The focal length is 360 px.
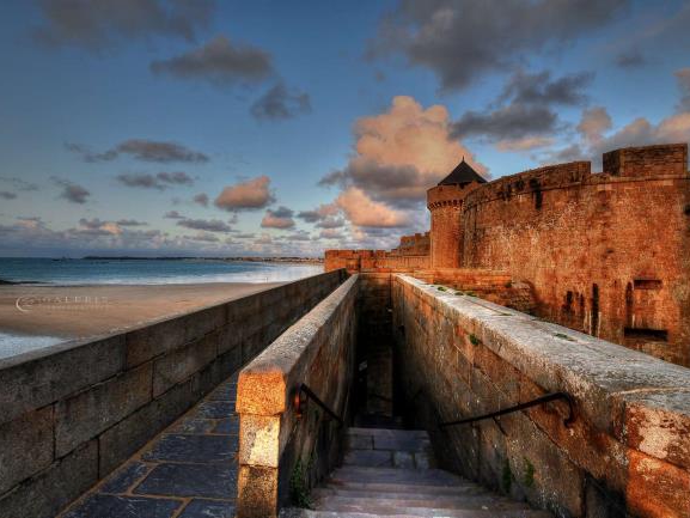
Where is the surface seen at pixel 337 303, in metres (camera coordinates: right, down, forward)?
(-0.10, 0.65, 5.19)

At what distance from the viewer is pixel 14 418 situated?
1956 millimetres

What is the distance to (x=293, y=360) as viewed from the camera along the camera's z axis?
6.83ft

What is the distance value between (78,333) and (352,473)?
33.8ft

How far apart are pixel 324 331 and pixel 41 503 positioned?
221 centimetres

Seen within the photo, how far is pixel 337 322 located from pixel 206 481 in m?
2.48

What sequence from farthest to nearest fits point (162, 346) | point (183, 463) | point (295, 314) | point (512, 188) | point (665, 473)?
point (512, 188) > point (295, 314) > point (162, 346) > point (183, 463) > point (665, 473)

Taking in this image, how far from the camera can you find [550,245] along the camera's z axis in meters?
15.6

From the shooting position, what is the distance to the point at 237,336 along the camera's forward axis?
17.4 ft

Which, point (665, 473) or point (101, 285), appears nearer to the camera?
point (665, 473)

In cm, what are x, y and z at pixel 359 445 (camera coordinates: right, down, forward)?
(23, 304, 581)

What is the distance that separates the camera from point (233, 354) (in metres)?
5.21

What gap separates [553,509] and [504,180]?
1763 cm

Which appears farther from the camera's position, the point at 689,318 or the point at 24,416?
the point at 689,318

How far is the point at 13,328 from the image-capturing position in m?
11.4

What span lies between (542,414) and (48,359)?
10.2 feet

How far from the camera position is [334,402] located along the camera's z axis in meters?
4.43

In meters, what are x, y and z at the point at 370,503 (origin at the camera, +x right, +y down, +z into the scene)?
(0.18, 1.71, 2.50)

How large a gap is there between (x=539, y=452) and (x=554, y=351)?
26.8 inches

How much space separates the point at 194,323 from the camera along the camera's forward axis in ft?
13.4

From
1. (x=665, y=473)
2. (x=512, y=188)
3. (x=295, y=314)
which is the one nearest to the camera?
(x=665, y=473)

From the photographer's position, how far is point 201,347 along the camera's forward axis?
4258mm

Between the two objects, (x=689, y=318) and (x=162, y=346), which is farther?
(x=689, y=318)
